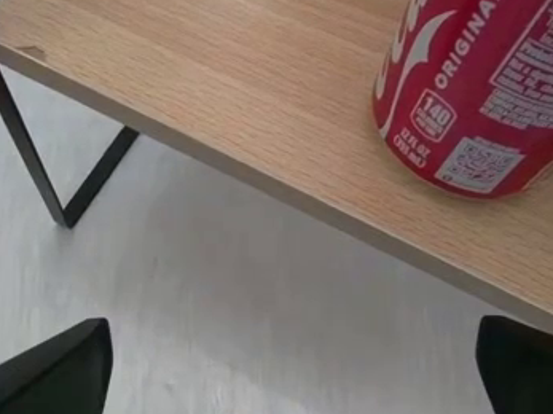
1. Give the distance from the end effector fingertips to the shelf board at 227,62. Measure in millimetres.
approximately 115 millimeters
2. Robot, how far are your fingertips from the red cola can at 528,54, in millimetres?
approximately 85 millimeters
